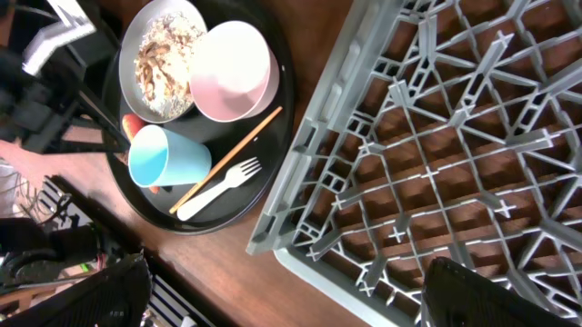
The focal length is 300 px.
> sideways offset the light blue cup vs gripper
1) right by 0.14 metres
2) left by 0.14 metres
2
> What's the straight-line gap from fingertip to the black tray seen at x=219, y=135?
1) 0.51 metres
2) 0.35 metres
2
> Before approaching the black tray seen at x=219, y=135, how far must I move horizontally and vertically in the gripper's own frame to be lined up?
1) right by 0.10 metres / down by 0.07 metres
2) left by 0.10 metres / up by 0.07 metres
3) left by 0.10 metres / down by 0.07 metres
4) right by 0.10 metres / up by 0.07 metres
3
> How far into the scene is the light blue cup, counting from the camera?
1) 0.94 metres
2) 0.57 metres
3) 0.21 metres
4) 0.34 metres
4
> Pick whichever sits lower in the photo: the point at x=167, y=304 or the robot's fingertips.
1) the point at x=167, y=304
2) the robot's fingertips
1
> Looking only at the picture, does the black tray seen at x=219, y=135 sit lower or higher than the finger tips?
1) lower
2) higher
2
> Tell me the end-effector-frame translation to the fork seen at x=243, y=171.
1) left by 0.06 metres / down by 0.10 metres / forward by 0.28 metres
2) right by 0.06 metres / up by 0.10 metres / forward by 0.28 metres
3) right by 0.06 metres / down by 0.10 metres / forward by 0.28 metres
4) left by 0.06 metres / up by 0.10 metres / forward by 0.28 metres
1
